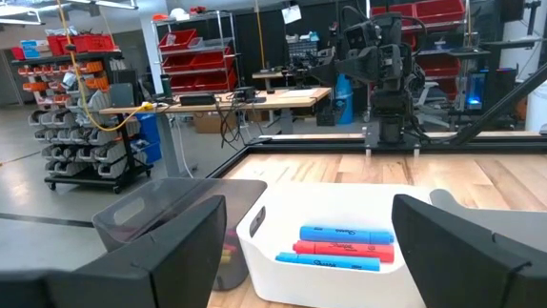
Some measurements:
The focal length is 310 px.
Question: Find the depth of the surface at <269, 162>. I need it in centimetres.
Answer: 76.2 centimetres

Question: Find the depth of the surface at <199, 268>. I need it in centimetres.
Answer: 8.1 centimetres

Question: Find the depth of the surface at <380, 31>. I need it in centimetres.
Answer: 55.1 centimetres

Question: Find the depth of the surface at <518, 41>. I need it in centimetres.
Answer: 310.1 centimetres

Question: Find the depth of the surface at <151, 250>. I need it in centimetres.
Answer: 6.6 centimetres

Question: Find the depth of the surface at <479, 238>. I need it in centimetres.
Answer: 6.9 centimetres

